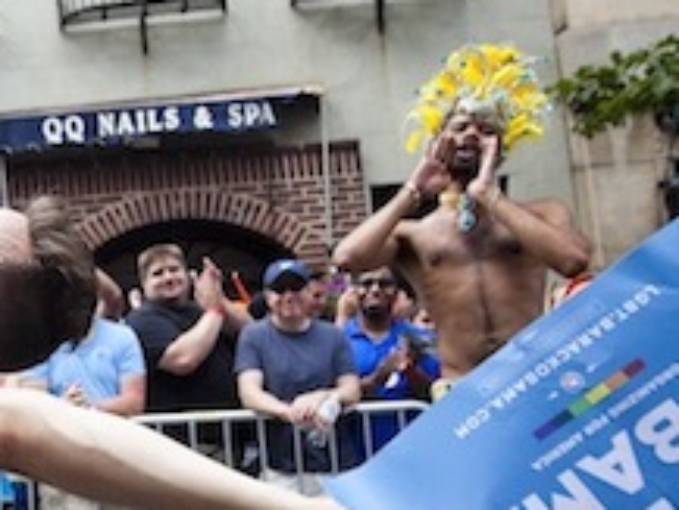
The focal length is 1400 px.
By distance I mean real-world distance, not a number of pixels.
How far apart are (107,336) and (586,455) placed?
494 centimetres

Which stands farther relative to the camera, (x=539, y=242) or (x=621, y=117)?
(x=621, y=117)

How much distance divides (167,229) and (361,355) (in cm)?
492

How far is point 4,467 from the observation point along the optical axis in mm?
1799

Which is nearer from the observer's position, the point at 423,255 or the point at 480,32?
the point at 423,255

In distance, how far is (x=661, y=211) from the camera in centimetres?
1218

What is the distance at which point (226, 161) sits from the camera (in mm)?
12366

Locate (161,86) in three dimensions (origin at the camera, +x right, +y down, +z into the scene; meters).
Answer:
(-1.58, -1.51, 12.42)

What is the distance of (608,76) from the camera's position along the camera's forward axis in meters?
9.58

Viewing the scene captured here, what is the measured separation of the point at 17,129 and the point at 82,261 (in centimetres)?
1008

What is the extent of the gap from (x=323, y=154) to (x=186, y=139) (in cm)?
121

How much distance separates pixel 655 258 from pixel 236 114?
10.3 m

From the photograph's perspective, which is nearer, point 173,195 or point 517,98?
point 517,98

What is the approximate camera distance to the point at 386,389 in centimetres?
754

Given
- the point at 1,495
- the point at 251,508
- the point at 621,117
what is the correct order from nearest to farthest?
the point at 251,508
the point at 1,495
the point at 621,117

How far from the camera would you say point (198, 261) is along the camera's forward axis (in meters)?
12.5

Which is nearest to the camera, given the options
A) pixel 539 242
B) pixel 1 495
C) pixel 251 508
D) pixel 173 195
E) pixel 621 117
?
pixel 251 508

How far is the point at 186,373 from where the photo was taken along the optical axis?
704 cm

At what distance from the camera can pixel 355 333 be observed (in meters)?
8.10

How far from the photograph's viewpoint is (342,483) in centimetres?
202

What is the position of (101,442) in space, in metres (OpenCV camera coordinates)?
(-0.31, 0.24, 1.79)

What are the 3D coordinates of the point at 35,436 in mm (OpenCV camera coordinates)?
(-394, 237, 1787)

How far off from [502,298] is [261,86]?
7827 millimetres
